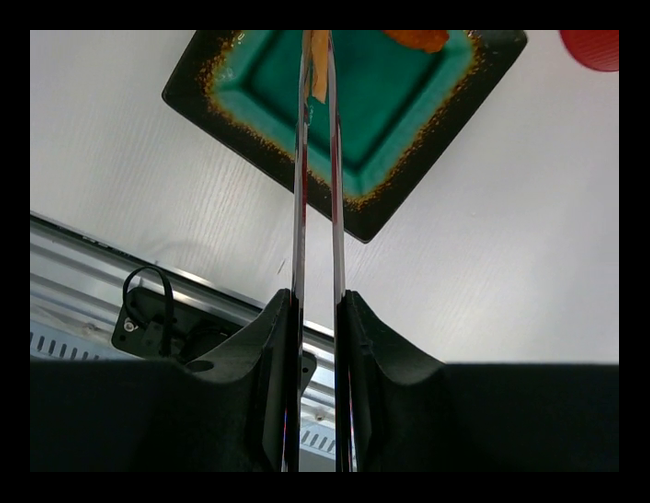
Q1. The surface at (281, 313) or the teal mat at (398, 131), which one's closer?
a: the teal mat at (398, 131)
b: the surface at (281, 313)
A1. b

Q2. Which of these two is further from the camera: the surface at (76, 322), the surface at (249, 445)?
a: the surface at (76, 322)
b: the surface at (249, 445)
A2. a

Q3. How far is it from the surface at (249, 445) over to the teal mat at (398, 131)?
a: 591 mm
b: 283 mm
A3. b

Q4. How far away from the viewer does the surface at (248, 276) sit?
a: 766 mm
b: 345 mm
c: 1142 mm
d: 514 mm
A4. b

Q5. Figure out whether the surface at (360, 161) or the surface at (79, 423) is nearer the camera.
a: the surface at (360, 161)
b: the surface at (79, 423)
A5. b

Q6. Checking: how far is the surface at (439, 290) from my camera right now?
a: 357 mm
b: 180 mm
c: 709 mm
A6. a

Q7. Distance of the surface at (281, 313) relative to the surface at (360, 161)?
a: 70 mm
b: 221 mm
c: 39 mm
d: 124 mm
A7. b

